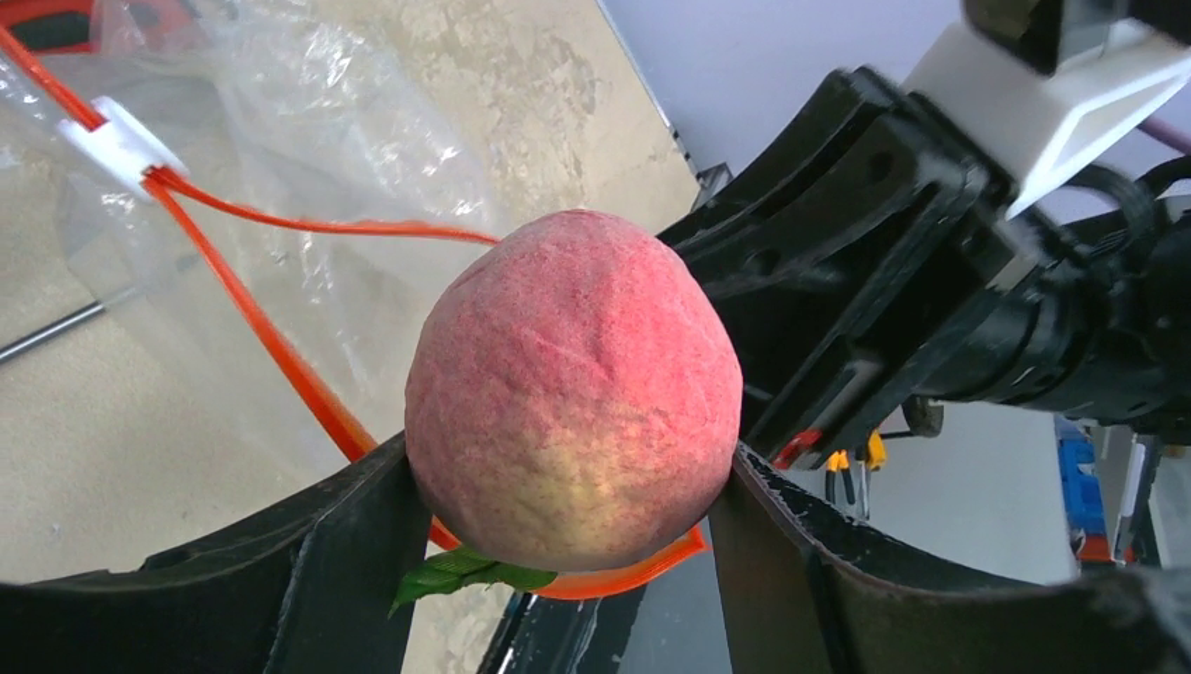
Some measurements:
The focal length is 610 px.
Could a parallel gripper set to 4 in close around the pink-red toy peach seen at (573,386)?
Yes.
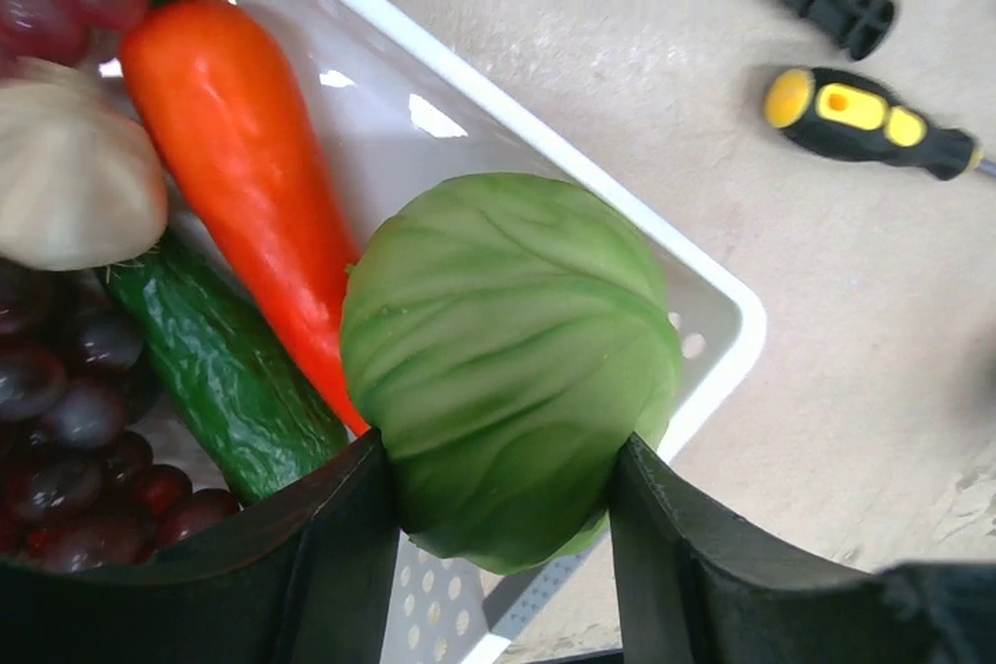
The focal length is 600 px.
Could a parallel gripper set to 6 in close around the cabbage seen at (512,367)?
Yes.
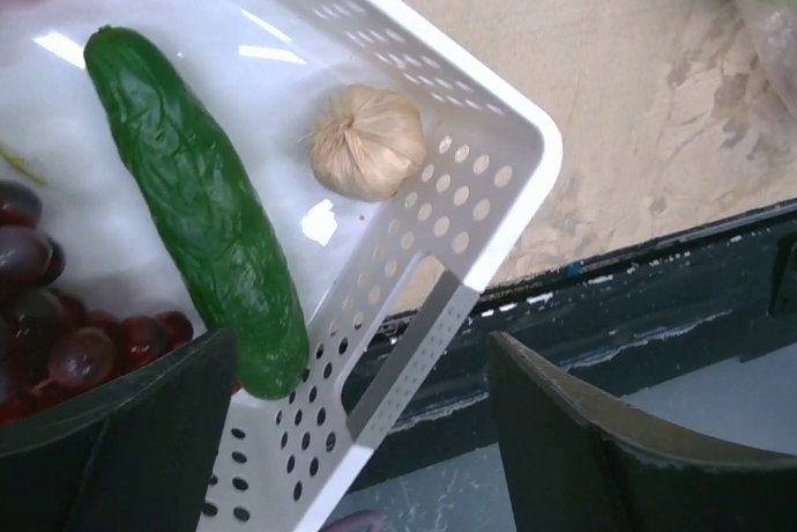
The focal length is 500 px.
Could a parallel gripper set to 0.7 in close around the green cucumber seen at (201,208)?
No.
